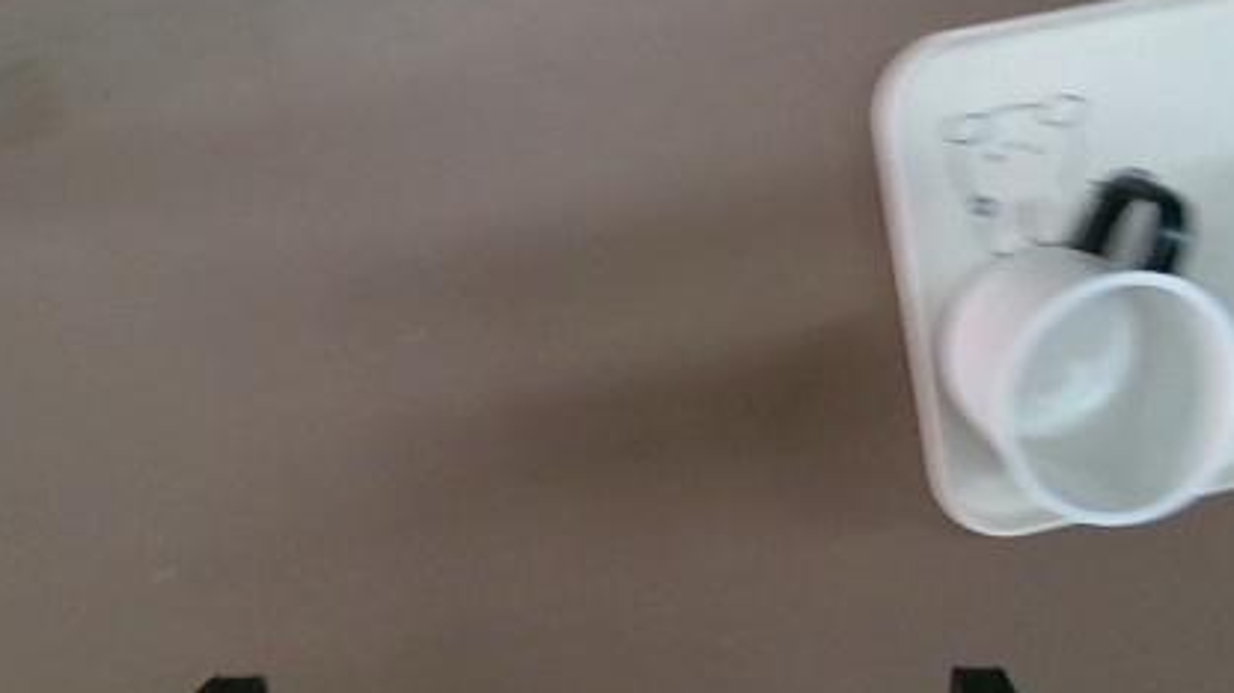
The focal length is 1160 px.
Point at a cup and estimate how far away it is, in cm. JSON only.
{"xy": [1107, 376], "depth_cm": 50.4}
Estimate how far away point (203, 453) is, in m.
0.47
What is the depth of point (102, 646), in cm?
48.3
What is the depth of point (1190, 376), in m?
0.45
